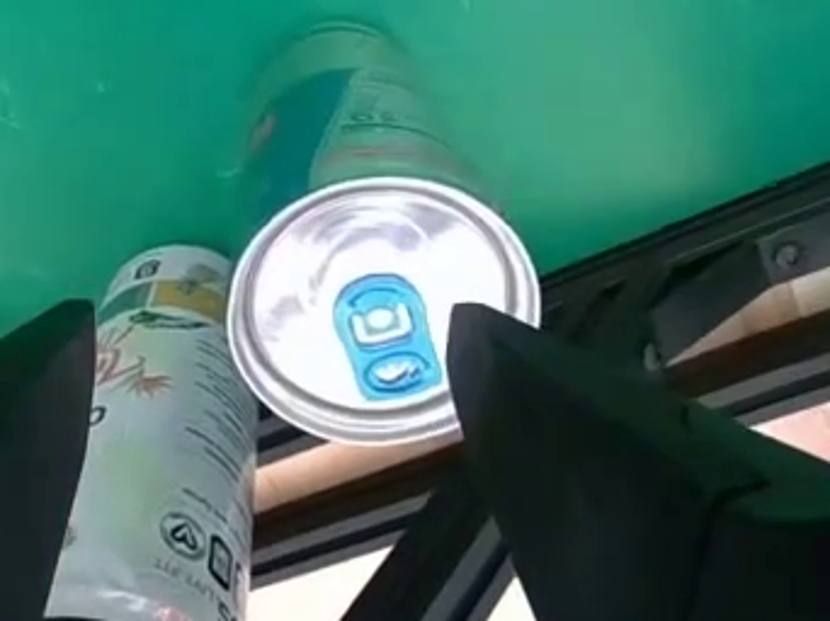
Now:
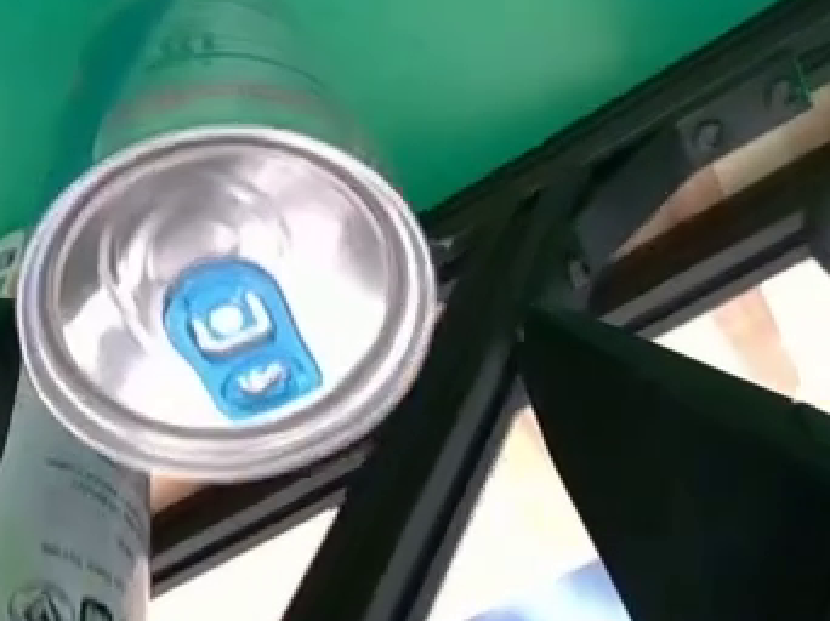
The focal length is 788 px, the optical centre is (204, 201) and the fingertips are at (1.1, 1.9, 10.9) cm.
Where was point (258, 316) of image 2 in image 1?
[403, 321]
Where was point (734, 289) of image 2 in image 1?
[800, 402]
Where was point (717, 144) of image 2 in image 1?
[796, 264]
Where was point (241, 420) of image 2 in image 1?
[373, 402]
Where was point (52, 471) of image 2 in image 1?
[190, 437]
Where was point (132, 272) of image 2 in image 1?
[317, 275]
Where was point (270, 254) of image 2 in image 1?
[418, 275]
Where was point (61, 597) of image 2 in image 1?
[197, 529]
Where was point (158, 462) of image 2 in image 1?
[308, 422]
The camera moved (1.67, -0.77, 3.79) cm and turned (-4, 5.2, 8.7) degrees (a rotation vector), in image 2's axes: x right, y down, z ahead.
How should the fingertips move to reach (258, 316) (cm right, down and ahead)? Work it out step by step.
Same point in image 1: (403, 321)
Lens distortion: small
With the camera's turn undone = (403, 321) rotated by (4, -5.2, -8.7) degrees = (339, 238)
Shift in x = 339 - 258 = 81 px
Pixels from centre = 339 - 204 = 135 px
Depth = (focal length * move right - pixels from centre * move ahead) / shift = (788 * 1.67 - 135 * 3.79) / 81 = (1315.96 - 511.65) / 81 = 804.31 / 81 = 9.9 cm
Right of the camera = (x - centre x) * depth / focal length = (258 - 204) * 9.9 / 788 = 0.7 cm
Down from the camera = (y - centre y) * depth / focal length = (316 - 201) * 9.9 / 788 = 1.4 cm
Offset = (right, down, depth) - fingertips = (0.7, 1.4, 9.9) - (1.1, 1.9, 10.9) = (-0.4, -0.5, -1.0) cm
Between the fingers? yes
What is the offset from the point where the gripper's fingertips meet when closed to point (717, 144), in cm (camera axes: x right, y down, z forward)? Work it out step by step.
Same point in image 1: (796, 264)
Lens distortion: small, but the point shifts too little to triangulate reliably
Depth ~ 21.2 cm
Right of the camera ~ 14.0 cm
Down from the camera ~ -1.6 cm
Offset = (right, down, depth) - fingertips = (14.0, -1.6, 21.2) - (1.1, 1.9, 10.9) = (12.9, -3.5, 10.3) cm
Between the fingers? no
